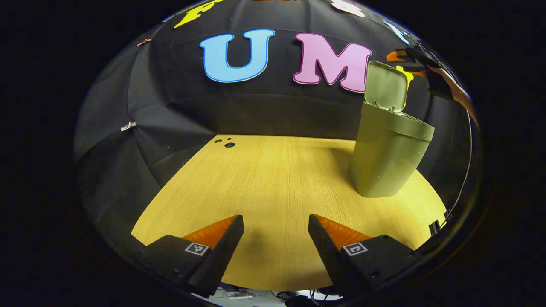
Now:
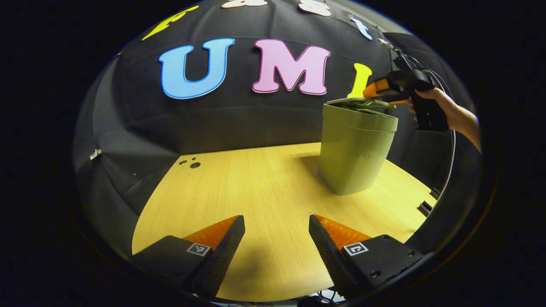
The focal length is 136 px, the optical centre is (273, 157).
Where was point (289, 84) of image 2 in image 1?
[330, 78]
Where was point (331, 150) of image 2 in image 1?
[364, 151]
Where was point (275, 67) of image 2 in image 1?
[317, 60]
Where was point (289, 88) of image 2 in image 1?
[330, 82]
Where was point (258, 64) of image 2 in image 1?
[299, 56]
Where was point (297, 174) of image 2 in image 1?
[326, 168]
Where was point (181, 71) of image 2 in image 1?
[224, 57]
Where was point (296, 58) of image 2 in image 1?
[337, 53]
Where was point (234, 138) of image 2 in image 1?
[272, 125]
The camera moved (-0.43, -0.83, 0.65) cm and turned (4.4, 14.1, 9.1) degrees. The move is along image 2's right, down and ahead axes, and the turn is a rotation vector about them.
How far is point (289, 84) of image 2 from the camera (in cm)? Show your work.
In image 1: (330, 78)
Lens distortion: too large to triangulate
Depth by eye: about 51.0 cm
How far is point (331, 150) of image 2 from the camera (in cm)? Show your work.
In image 1: (364, 151)
Lens distortion: too large to triangulate
Depth by eye: about 40.2 cm
